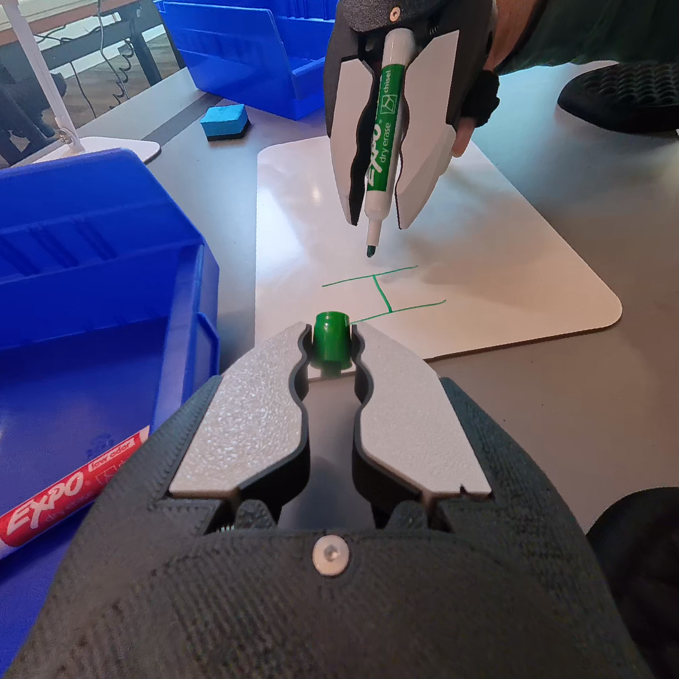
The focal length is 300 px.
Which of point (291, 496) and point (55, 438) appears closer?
point (291, 496)

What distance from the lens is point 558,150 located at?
12.05 inches

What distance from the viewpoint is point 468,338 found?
189 millimetres

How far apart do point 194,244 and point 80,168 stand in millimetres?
60

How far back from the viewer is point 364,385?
0.101 meters

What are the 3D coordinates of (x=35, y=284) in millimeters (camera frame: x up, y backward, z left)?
(34, -186, 189)

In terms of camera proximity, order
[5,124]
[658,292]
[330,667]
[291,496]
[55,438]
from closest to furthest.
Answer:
[330,667], [291,496], [55,438], [658,292], [5,124]

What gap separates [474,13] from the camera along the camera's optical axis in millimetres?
153

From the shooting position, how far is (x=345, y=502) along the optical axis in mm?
142

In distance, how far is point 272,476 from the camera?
2.60 inches

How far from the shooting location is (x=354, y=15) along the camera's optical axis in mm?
181

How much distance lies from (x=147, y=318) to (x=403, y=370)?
8.01 inches

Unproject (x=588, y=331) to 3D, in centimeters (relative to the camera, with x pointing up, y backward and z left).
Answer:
(0.4, -18.5, -14.8)

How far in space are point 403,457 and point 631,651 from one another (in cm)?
4.2

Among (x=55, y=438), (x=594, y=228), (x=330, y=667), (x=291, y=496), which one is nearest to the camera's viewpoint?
(x=330, y=667)

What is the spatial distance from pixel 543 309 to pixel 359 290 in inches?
4.66

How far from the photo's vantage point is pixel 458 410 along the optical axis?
8.3 centimetres

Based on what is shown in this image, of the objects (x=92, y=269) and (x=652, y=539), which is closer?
(x=652, y=539)

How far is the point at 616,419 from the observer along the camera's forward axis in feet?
0.508

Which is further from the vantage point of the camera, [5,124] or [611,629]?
[5,124]

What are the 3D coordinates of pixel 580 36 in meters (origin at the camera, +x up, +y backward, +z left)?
(0.209, -0.220, -0.166)

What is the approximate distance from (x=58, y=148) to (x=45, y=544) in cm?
51.6

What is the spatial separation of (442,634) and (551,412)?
15.2 cm
